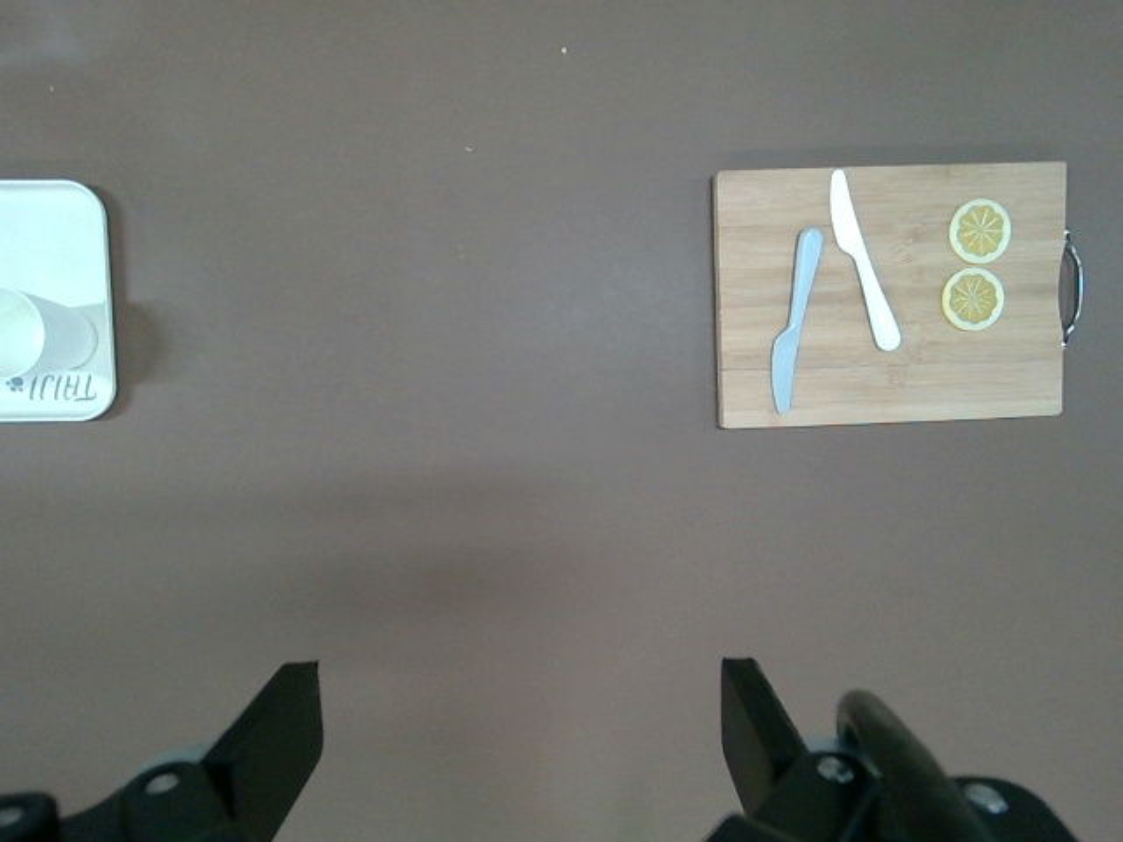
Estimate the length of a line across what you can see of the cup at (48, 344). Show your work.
Real size ≈ 5.9 cm
Edge pixels: (48, 300), (48, 371)
Size in pixels = 371 − 300 = 71 px
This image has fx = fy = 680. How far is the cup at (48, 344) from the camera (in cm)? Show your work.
Depth = focal length × real size ÷ size in pixels = 680 × 5.9 ÷ 71 = 56.5 cm
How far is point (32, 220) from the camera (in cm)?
62.1
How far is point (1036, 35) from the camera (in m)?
0.634
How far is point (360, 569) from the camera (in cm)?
65.4
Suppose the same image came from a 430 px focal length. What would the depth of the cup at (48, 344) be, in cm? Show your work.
Depth = focal length × real size ÷ size in pixels = 430 × 5.9 ÷ 71 = 35.7 cm
